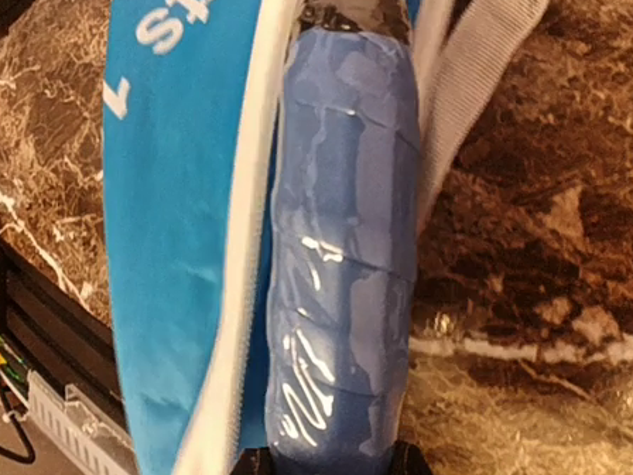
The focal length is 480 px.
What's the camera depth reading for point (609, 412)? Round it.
5 inches, roughly.
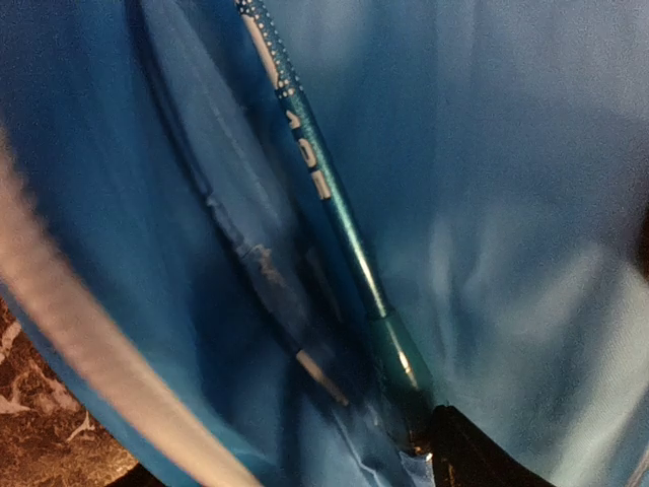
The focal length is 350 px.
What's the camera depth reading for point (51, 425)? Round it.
4 inches, roughly.
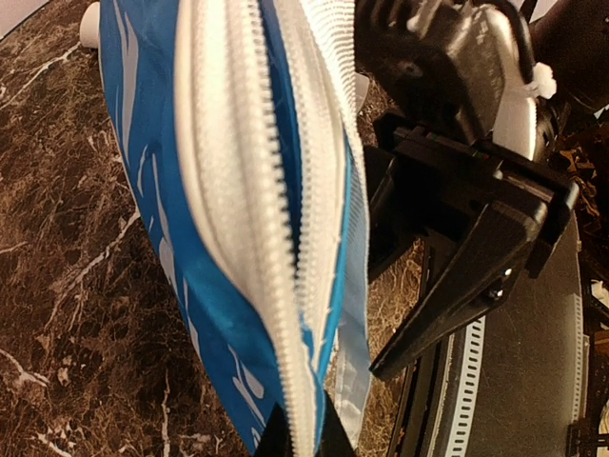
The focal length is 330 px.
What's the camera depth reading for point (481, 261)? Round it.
4 inches, roughly.
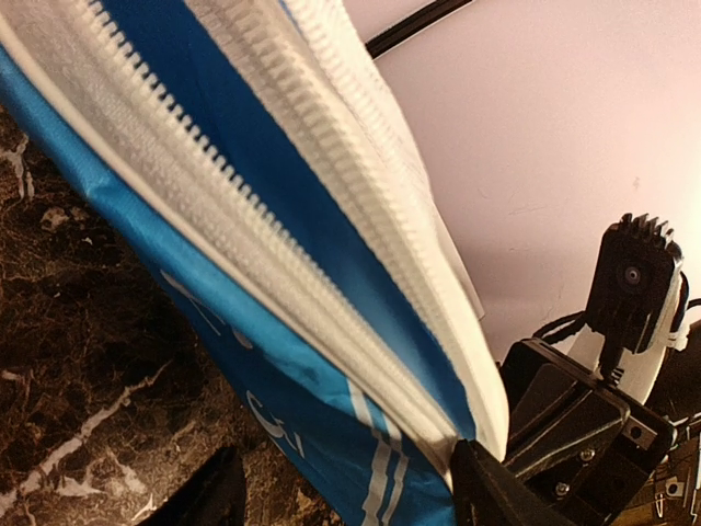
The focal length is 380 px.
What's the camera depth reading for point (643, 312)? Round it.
5 inches, roughly.
